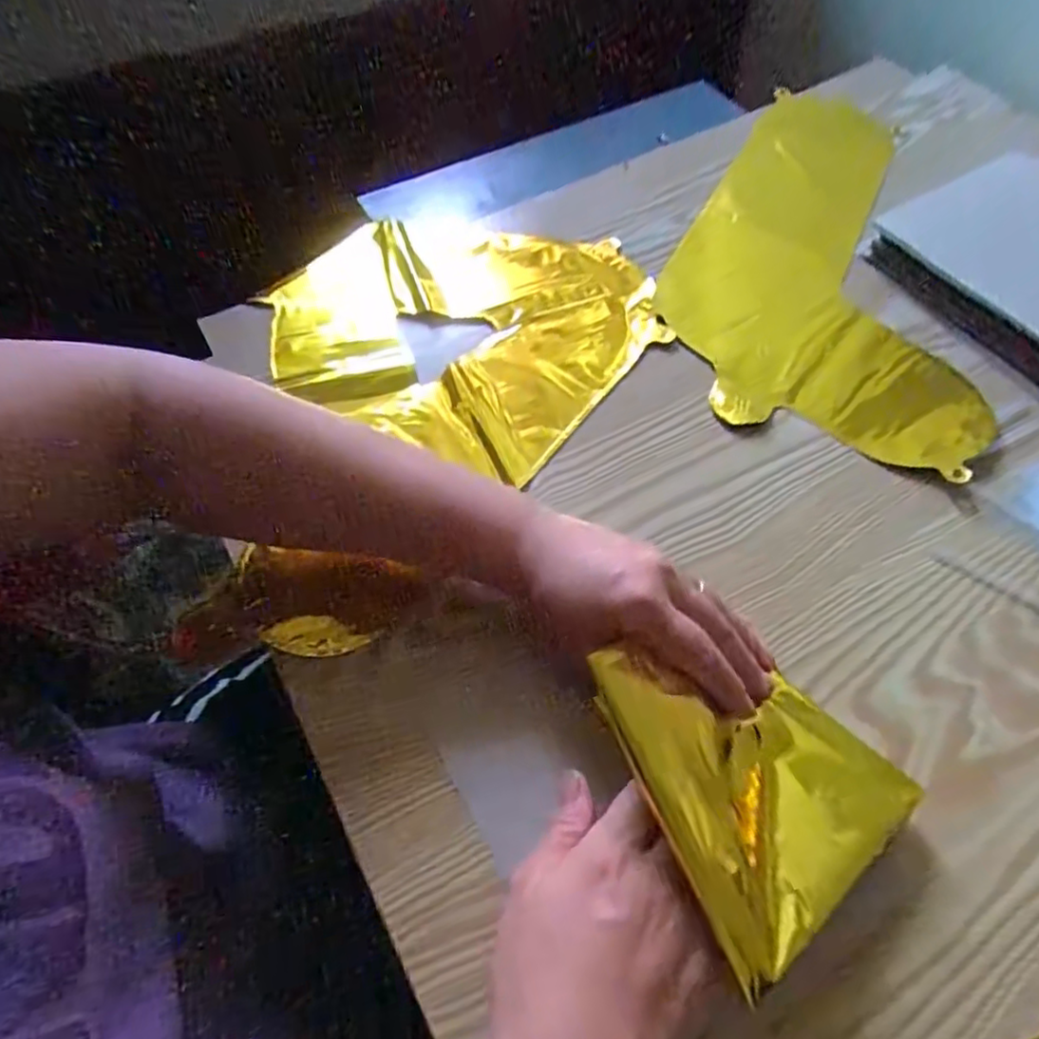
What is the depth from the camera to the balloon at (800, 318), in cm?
51.5
